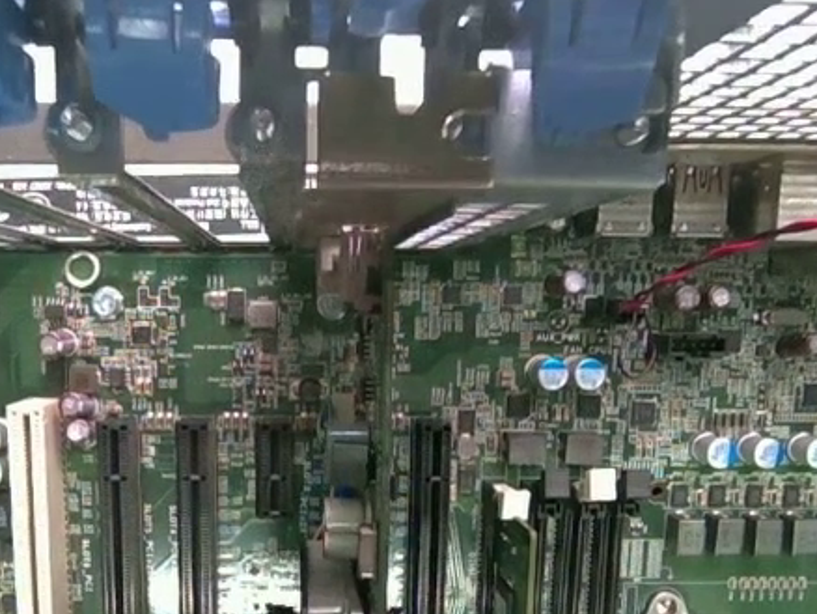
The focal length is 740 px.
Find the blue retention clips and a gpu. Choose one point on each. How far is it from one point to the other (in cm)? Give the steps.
Blue retention clips: at (125, 45), depth: about 6.7 cm
Gpu: at (340, 568), depth: about 14.6 cm
Offset across the image: about 7.0 cm
Depth offset = 14.6 - 6.7 = 7.9 cm
Distance = sqrt(offset across the image^2 + depth offset^2) = sqrt(7.0^2 + 7.9^2) = 10.6 cm
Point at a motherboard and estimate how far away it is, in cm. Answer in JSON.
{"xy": [249, 456], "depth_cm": 19.7}
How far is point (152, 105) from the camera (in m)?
0.073
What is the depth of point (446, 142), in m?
0.080
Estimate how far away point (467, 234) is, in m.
0.138
